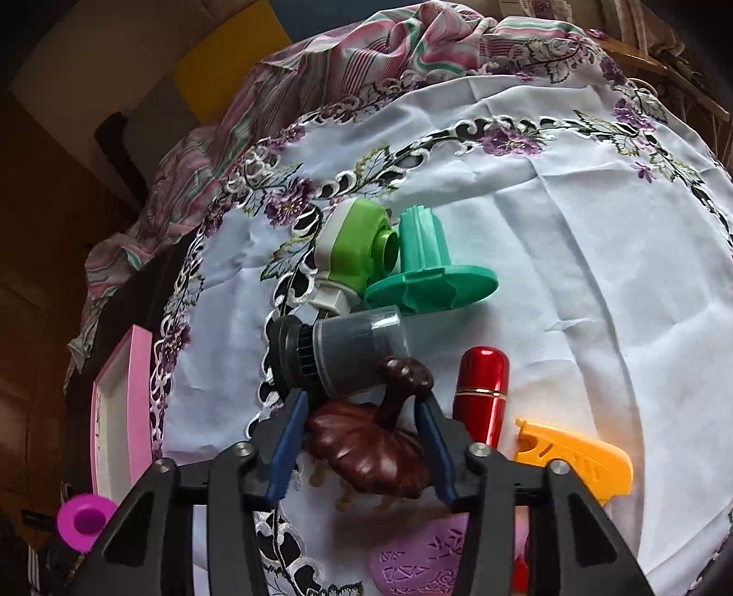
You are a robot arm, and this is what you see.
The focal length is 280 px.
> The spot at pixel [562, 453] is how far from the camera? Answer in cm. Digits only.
8.7
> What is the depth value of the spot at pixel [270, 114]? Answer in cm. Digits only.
40.2
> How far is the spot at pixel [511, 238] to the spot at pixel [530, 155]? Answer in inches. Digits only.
3.9
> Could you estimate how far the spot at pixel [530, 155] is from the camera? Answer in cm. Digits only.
17.9
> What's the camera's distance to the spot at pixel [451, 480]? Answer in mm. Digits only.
66
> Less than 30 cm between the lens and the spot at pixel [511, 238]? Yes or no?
yes
